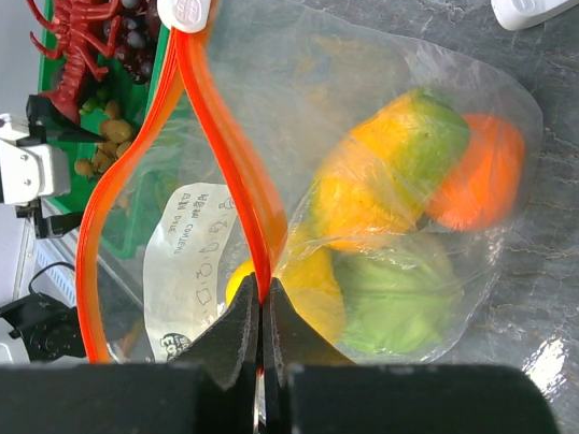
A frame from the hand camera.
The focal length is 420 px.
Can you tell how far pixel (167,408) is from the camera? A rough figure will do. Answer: approx. 3 centimetres
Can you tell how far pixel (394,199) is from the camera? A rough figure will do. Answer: approx. 23 centimetres
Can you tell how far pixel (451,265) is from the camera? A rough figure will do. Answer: approx. 29 centimetres
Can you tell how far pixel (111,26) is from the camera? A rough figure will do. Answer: approx. 43 centimetres
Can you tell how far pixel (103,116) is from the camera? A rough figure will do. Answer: approx. 55 centimetres
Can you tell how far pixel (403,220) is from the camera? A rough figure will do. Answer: approx. 23 centimetres
